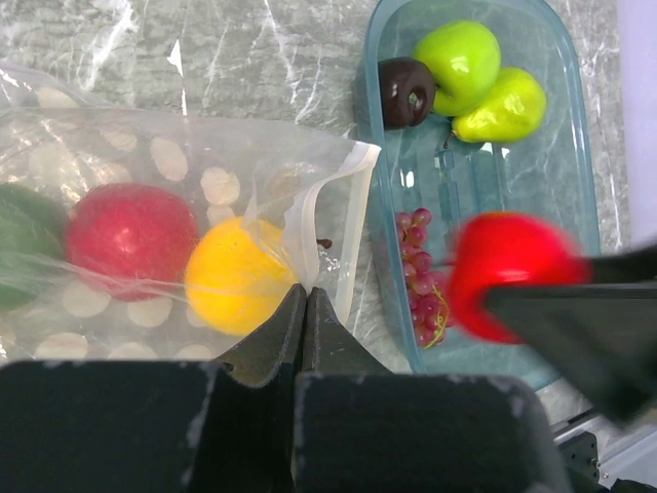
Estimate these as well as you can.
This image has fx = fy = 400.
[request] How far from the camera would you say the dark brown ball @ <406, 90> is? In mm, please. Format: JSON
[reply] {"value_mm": 327}
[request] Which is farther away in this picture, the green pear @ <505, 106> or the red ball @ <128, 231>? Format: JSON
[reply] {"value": "green pear"}
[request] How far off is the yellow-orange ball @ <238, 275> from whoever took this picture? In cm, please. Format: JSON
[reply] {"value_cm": 23.8}
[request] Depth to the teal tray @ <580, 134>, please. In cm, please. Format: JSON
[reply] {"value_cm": 40.1}
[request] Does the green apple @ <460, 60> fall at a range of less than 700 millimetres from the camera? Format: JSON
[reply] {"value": true}
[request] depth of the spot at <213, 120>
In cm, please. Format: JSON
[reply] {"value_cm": 31.5}
